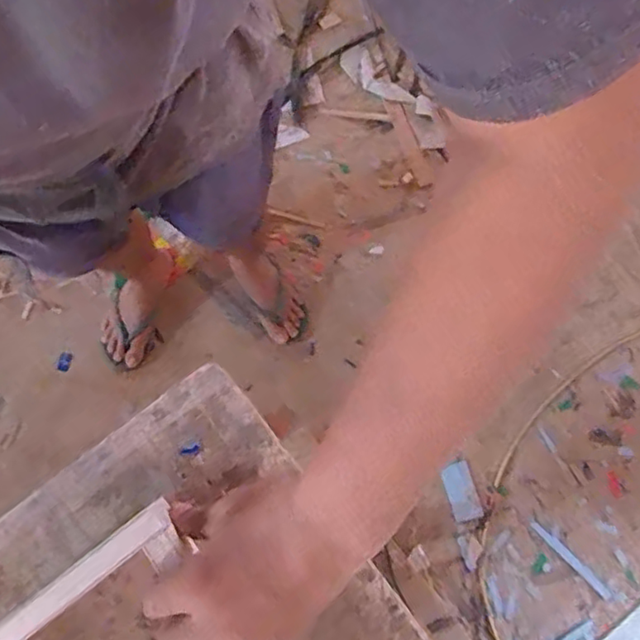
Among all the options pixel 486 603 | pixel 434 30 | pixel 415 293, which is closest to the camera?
pixel 434 30

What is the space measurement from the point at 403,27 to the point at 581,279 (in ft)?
4.246

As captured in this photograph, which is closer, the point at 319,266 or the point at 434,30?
the point at 434,30

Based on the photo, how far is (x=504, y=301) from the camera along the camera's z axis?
1.373 meters

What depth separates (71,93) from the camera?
24.7cm

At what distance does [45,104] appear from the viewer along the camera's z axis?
25.1 centimetres

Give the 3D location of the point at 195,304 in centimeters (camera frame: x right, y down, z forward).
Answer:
(-26.8, -3.3, 129.1)

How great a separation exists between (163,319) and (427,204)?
0.645m

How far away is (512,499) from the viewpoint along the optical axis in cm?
126.3

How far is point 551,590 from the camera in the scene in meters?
1.209

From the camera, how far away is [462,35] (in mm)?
189

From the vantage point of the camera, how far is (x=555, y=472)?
127.8 centimetres

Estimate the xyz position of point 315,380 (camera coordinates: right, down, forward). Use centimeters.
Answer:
(-1.0, 12.9, 127.5)

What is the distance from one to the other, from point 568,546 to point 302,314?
0.729 metres

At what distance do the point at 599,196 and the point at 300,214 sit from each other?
2.280 feet

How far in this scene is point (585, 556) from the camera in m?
1.220

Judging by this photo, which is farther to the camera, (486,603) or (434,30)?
(486,603)

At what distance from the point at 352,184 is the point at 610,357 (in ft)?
2.279

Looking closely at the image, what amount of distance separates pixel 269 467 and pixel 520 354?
3.359ft

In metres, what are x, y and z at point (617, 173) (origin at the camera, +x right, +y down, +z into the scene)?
(0.691, -0.341, 1.396)

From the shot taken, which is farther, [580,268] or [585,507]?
[580,268]

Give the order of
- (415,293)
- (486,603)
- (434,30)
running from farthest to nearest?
(415,293) > (486,603) > (434,30)

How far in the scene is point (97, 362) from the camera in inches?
49.86
